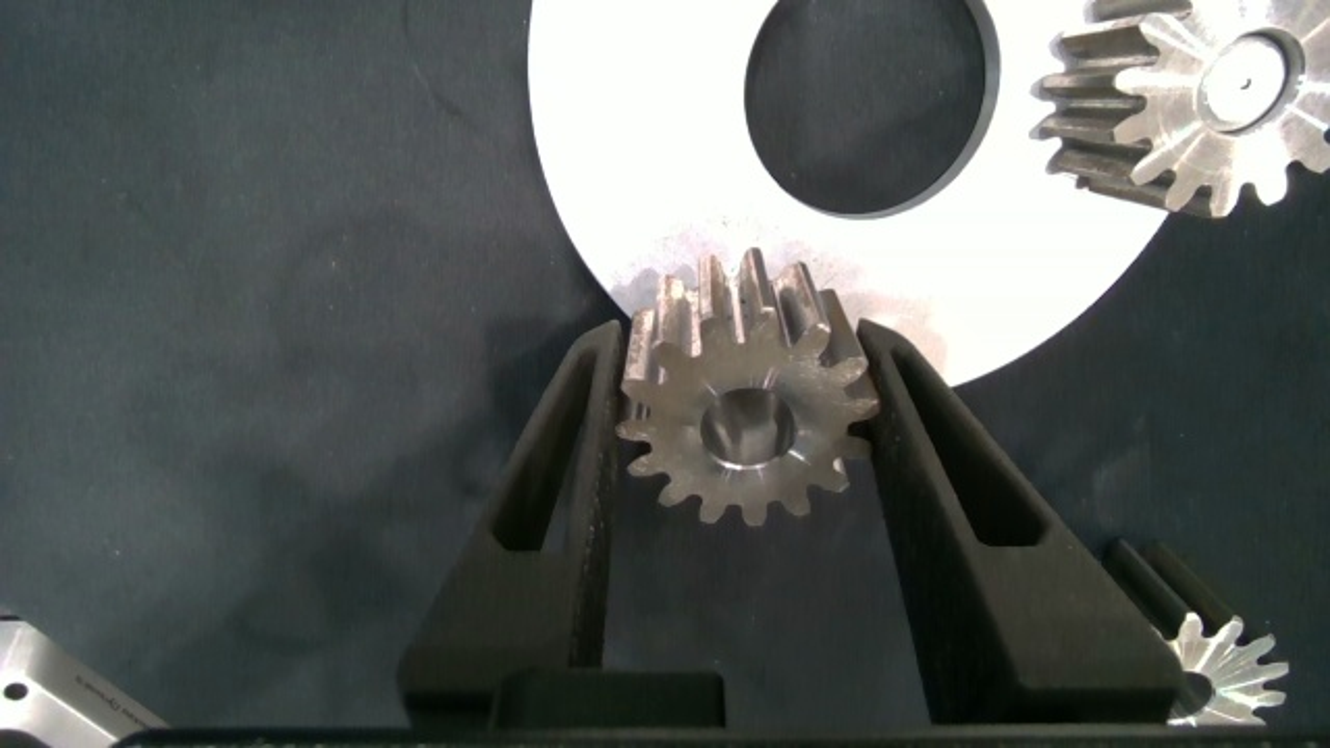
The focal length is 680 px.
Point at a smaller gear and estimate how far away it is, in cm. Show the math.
Pixel: (740, 424)
Edges: (741, 510), (759, 253)
Apparent span = sqrt((759 - 741)**2 + (510 - 253)**2) = 258 px
True span ~ 4.5 cm
Distance = focal length * true span / apparent span = 680 * 4.5 / 258 = 11.9 cm
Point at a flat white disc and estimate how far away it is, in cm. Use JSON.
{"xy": [622, 169], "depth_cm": 14.4}
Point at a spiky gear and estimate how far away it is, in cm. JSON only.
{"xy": [1229, 665], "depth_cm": 15.6}
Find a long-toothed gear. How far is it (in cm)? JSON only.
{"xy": [1195, 104], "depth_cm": 10.9}
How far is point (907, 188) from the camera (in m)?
0.15
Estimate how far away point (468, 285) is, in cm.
16.0
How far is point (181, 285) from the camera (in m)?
0.16
